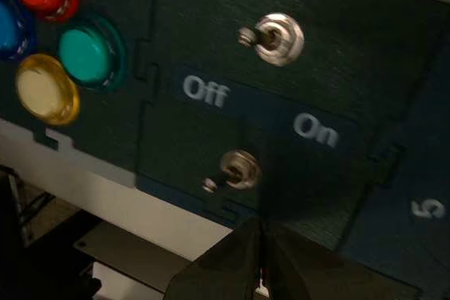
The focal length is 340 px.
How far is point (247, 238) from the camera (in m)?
0.114
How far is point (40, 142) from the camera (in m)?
0.177
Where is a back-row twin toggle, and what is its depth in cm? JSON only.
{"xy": [275, 38], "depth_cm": 11.8}
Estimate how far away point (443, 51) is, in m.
0.106
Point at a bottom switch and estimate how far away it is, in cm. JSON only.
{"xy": [237, 172], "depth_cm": 14.5}
